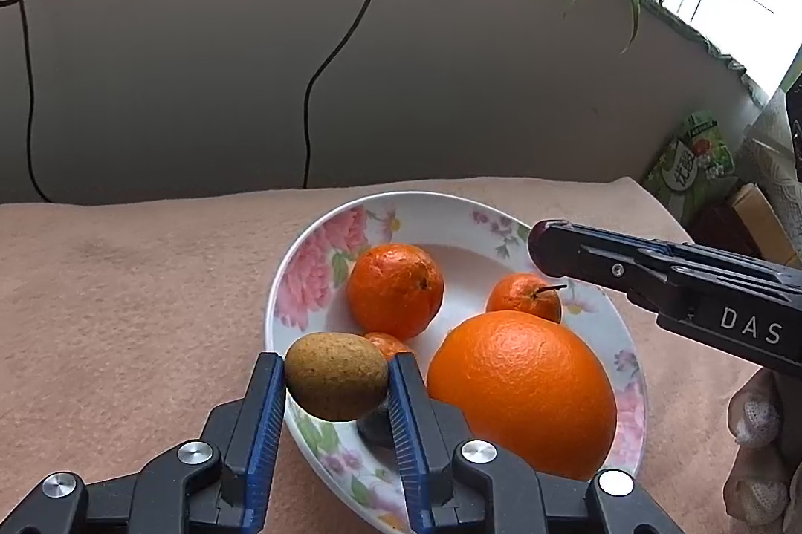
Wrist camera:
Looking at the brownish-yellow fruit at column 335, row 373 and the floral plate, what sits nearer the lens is the brownish-yellow fruit.
